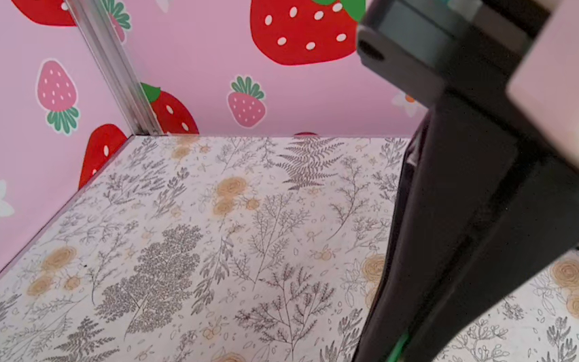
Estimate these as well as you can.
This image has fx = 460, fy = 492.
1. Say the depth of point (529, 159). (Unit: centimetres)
10.1 cm.
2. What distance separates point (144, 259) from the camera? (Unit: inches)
23.8 in.
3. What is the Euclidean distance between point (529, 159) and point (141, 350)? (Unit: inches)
18.8 in.
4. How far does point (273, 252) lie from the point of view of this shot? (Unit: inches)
21.9 in.
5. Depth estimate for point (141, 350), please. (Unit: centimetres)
50.0 cm.
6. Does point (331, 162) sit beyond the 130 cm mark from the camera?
No.
